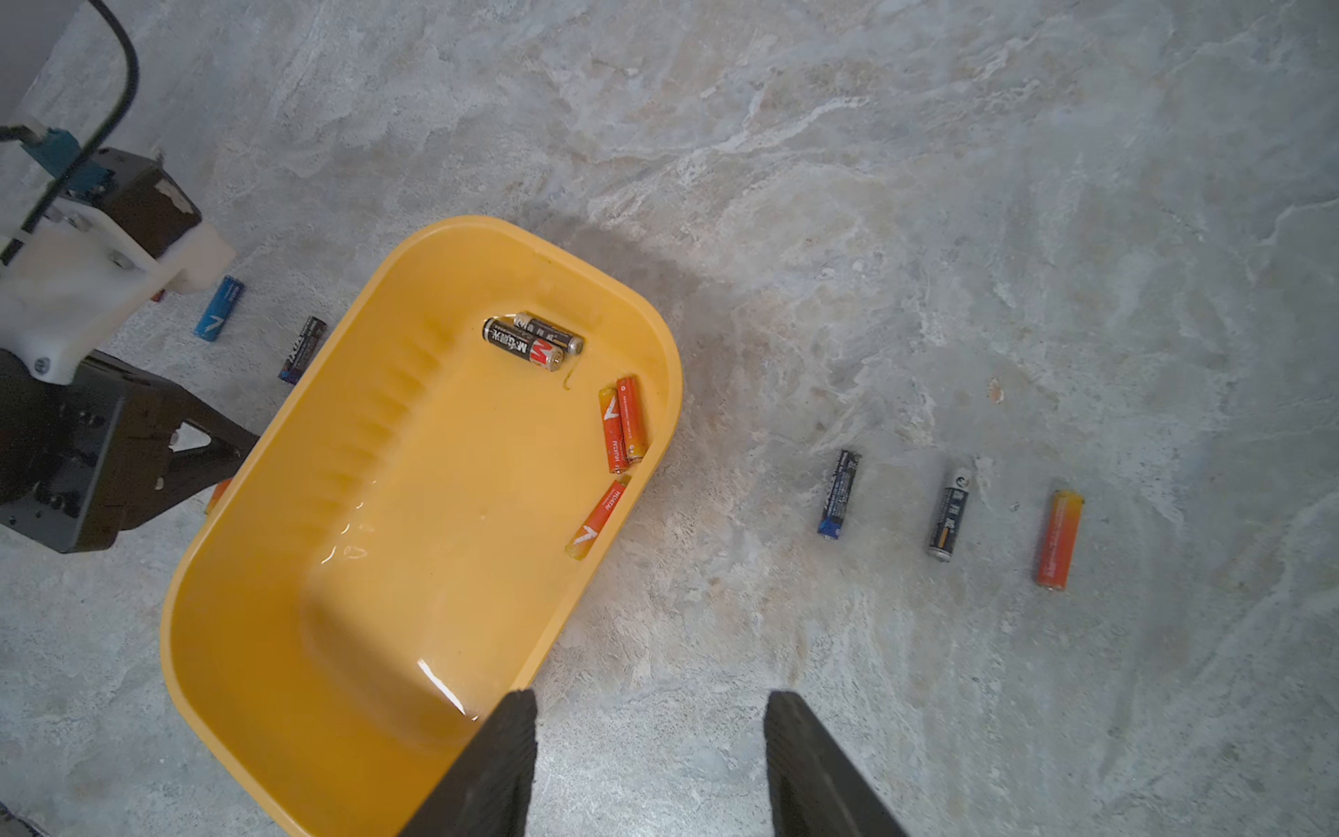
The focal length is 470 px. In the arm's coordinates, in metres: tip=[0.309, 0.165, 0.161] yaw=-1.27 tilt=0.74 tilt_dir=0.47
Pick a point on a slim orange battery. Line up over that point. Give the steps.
Slim orange battery: at (616, 448)
Where the gripper would land: (696, 631)
Error right in the picture ≈ -0.041 m
Error up in the picture ≈ 0.087 m
Picture right, in the arm's axes = (cos(yaw), sin(yaw)) = (cos(-1.27), sin(-1.27)) = (0.296, -0.955)
Picture up, in the arm's axes = (-sin(yaw), cos(yaw)) = (0.955, 0.296)
Move = error right × picture right + error up × picture up = -0.041 × (0.296, -0.955) + 0.087 × (0.955, 0.296) = (0.071, 0.065) m
Target = tip + move = (0.309, 0.165) + (0.071, 0.065) = (0.380, 0.230) m
Distance to move = √(0.071² + 0.065²) = 0.096 m
Lined up to begin with (within 0.02 m)? 0.096 ≥ 0.02, so no
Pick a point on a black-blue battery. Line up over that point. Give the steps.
Black-blue battery: at (216, 323)
Where the gripper would land: (696, 631)
Error right in the picture ≈ -0.326 m
Error up in the picture ≈ 0.180 m
Picture right, in the arm's axes = (cos(yaw), sin(yaw)) = (cos(-1.27), sin(-1.27)) = (0.296, -0.955)
Picture up, in the arm's axes = (-sin(yaw), cos(yaw)) = (0.955, 0.296)
Move = error right × picture right + error up × picture up = -0.326 × (0.296, -0.955) + 0.180 × (0.955, 0.296) = (0.075, 0.365) m
Target = tip + move = (0.309, 0.165) + (0.075, 0.365) = (0.384, 0.530) m
Distance to move = √(0.075² + 0.365²) = 0.373 m
Lined up to begin with (within 0.02 m)? 0.373 ≥ 0.02, so no
